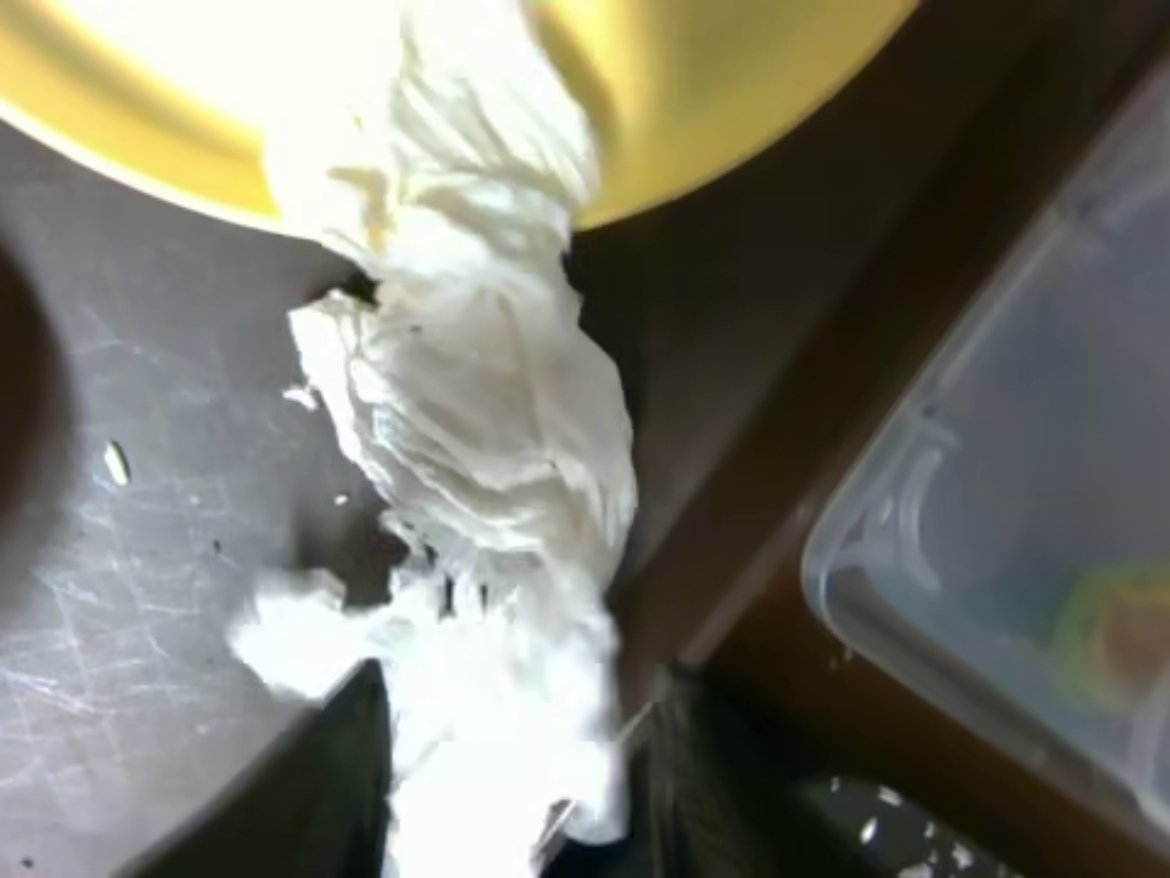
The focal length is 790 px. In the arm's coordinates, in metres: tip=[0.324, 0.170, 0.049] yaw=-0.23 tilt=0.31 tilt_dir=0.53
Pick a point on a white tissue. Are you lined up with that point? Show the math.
White tissue: at (432, 171)
Going straight down, the gripper lands at: (465, 616)
Error right in the picture ≈ -0.003 m
Error up in the picture ≈ 0.067 m
Picture right, in the arm's axes = (cos(yaw), sin(yaw)) = (cos(-0.23), sin(-0.23)) = (0.974, -0.228)
Picture up, in the arm's axes = (-sin(yaw), cos(yaw)) = (0.228, 0.974)
Move = error right × picture right + error up × picture up = -0.003 × (0.974, -0.228) + 0.067 × (0.228, 0.974) = (0.012, 0.066) m
Target = tip + move = (0.324, 0.170) + (0.012, 0.066) = (0.336, 0.236) m
Length of the move = √(0.012² + 0.066²) = 0.067 m
Lined up (within 0.02 m)? 0.067 ≥ 0.02, so no
